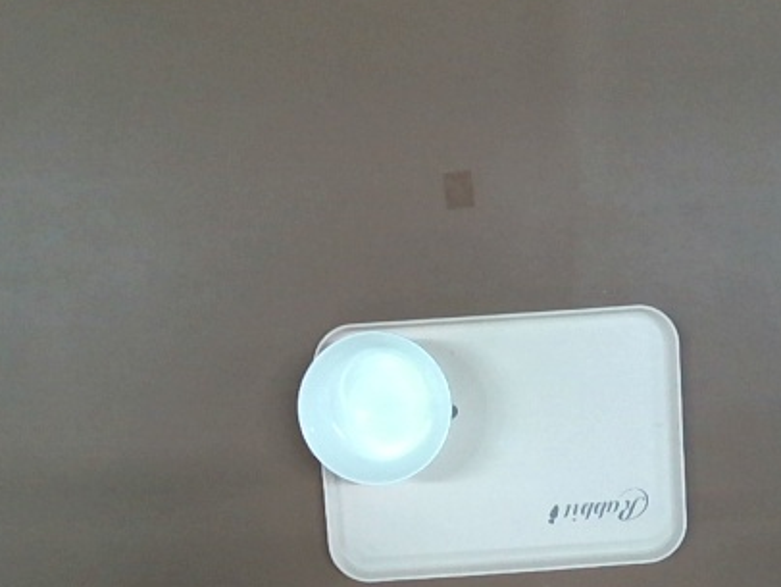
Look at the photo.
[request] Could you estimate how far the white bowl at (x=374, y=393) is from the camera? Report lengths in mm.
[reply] 612 mm.
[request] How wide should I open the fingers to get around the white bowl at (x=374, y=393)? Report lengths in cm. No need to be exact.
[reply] 12 cm.
